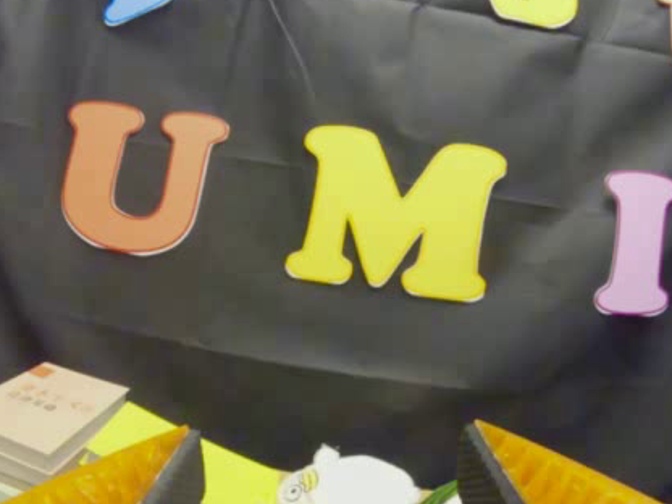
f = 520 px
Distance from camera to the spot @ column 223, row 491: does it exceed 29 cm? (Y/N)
Y
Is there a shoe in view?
No
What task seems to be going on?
Possibly reaching toward items on a table
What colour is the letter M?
The letter M is yellow.
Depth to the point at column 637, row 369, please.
86.3 cm
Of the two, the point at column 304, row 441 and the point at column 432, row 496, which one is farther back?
The point at column 304, row 441
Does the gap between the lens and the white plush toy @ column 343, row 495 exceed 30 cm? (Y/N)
Y
